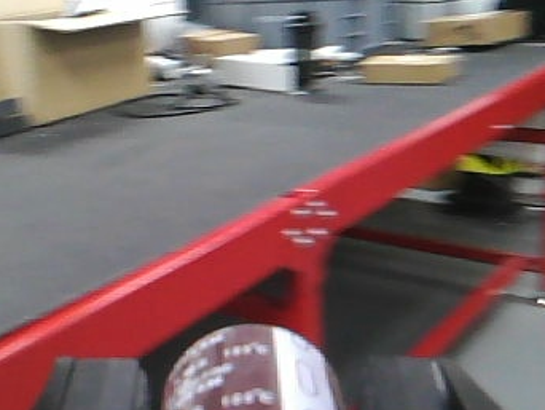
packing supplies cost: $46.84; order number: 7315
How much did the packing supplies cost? The packing supplies cost $46.84.
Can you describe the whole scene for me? A long table with a dark top and a red metal frame runs diagonally through a slightly blurry indoor workspace. Cardboard boxes, cables and other odds and ends sit on it toward the back. At the bottom edge, a rounded dark reddish-brown object with pale printing sits between two dark gripper fingers.
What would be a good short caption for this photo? Blurry view along a workshop bench
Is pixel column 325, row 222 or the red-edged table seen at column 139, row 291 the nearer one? red-edged table seen at column 139, row 291
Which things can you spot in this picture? I can spot a long table, several cardboard boxes, some dark cable, a white box, an upright black object and a brownish rounded item with printing on it.
